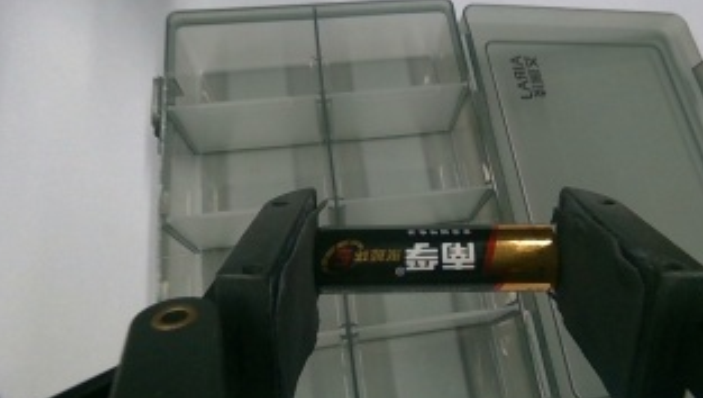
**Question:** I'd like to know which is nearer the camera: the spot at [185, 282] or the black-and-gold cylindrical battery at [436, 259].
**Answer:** The black-and-gold cylindrical battery at [436, 259].

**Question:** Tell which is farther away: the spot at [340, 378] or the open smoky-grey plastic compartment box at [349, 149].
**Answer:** The open smoky-grey plastic compartment box at [349, 149].

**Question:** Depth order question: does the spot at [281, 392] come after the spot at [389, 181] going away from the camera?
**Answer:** No.

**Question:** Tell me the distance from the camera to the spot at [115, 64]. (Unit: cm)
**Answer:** 26.1 cm.

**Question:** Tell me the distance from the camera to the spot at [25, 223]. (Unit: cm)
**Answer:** 23.2 cm.

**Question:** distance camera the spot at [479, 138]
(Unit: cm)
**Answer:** 20.5 cm.

